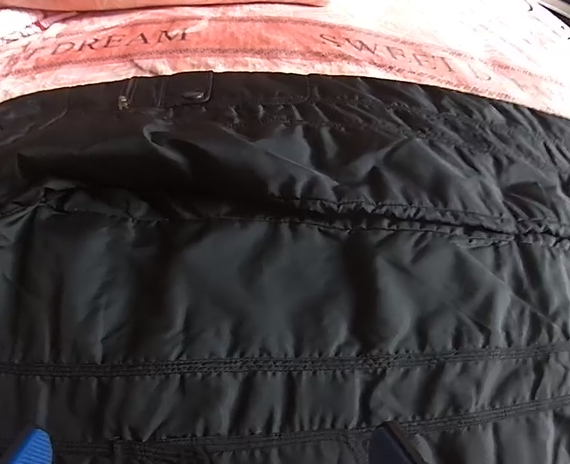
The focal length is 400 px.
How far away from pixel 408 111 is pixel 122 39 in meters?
0.391

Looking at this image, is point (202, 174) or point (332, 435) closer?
point (332, 435)

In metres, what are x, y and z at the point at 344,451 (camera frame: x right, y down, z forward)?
(0.037, 0.118, 0.195)

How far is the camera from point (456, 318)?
0.248m

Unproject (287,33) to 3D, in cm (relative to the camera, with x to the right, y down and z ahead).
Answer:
(1.4, -27.0, 49.3)

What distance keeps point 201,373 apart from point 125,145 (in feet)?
0.537

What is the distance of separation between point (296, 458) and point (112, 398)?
4.37 inches

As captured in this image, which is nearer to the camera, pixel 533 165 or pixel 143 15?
pixel 533 165

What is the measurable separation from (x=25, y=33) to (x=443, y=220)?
0.701m

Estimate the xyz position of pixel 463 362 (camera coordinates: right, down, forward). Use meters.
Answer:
(0.119, 0.077, 0.231)

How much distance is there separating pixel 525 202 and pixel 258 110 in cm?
25.2

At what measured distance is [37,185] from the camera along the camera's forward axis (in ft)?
0.852

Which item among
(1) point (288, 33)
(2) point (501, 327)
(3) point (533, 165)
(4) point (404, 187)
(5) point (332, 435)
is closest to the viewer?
(5) point (332, 435)

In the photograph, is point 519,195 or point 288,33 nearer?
point 519,195

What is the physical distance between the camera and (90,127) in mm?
272

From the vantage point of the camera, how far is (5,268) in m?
0.236

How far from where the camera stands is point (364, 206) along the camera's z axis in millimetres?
278

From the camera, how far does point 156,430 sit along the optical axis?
0.189m

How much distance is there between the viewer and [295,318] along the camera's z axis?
23.8 cm

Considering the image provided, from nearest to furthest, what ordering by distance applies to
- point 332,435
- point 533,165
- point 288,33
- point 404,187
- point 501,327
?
point 332,435, point 501,327, point 404,187, point 533,165, point 288,33

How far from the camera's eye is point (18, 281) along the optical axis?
234 mm

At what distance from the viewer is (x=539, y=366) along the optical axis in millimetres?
231

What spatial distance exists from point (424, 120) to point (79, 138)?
0.991 ft
